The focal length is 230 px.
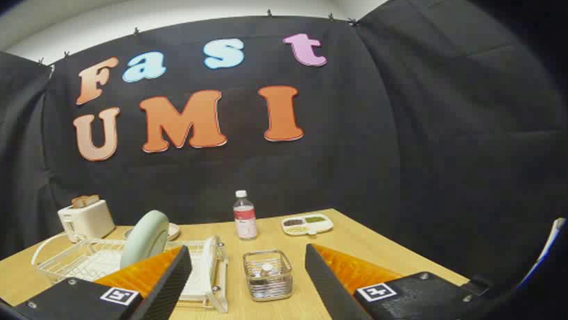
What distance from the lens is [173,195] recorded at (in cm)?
78.9

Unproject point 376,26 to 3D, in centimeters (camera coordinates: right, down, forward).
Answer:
(51.3, -76.2, 88.6)

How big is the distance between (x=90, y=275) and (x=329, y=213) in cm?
82.4

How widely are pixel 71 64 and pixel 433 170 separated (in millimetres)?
1810

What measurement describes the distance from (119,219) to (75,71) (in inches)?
35.53

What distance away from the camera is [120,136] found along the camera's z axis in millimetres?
748

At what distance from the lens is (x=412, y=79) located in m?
0.817

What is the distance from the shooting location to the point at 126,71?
29.67 inches

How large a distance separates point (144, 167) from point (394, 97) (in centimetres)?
113.4

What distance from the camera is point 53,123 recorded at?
665 mm

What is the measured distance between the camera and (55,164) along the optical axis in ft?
2.193

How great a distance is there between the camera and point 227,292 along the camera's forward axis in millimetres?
345

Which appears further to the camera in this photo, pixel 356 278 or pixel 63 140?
pixel 63 140

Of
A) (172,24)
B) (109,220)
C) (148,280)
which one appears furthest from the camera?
(172,24)

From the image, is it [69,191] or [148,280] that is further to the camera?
[69,191]

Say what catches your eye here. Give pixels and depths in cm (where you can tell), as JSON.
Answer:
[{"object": "white toaster", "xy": [86, 219], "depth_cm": 49.1}, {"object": "white divided dish", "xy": [306, 224], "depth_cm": 70.4}, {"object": "water bottle", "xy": [244, 215]}, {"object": "small pale bowl", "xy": [173, 231]}, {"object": "small metal wire basket", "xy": [268, 275]}, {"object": "white wire dish rack", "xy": [66, 259]}]

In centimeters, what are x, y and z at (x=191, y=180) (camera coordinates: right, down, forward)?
(-34.6, 8.9, 80.3)

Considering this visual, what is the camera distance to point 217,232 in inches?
27.45
